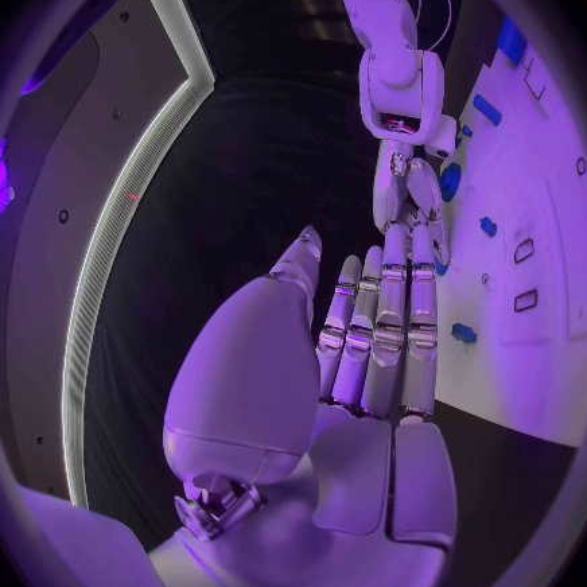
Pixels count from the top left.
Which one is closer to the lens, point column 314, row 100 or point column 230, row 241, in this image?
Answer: Point column 230, row 241
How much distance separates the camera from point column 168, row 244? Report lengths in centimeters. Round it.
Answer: About 65 centimeters
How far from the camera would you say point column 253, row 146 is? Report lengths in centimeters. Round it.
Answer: About 69 centimeters
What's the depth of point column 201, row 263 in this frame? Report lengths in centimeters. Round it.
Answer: About 61 centimeters
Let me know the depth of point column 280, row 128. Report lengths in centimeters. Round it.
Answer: About 69 centimeters
